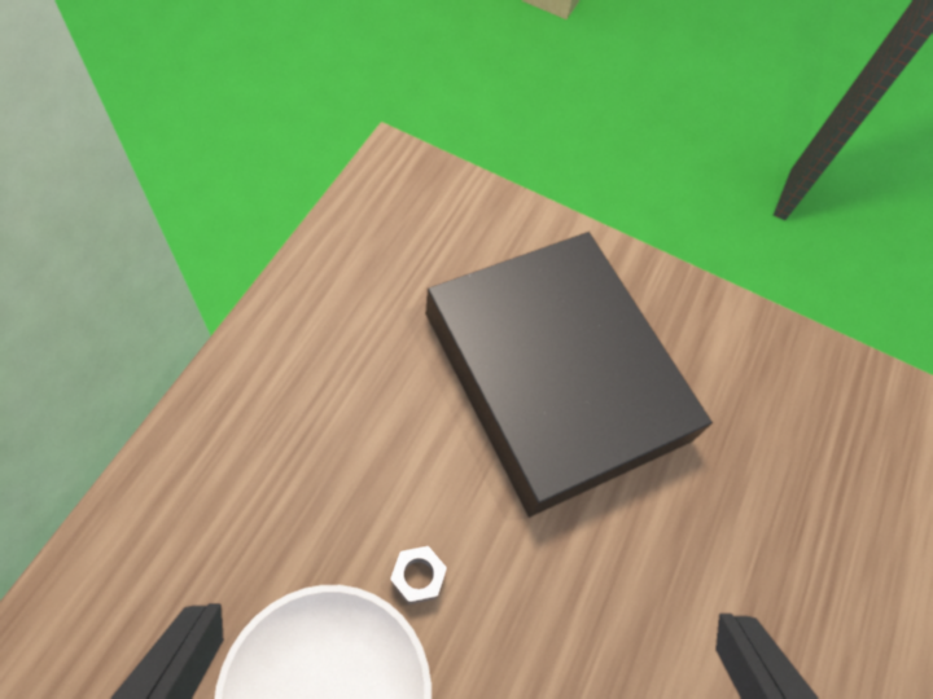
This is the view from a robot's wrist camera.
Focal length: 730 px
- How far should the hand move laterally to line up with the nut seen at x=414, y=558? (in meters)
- Left by 0.031m
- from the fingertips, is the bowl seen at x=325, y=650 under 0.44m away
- Yes
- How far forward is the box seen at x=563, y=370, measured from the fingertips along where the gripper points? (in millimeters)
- Roughly 311mm
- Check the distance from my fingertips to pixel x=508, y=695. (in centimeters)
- Roughly 29.3cm
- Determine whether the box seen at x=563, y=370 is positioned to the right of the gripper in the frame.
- Yes
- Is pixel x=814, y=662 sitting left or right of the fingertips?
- Right
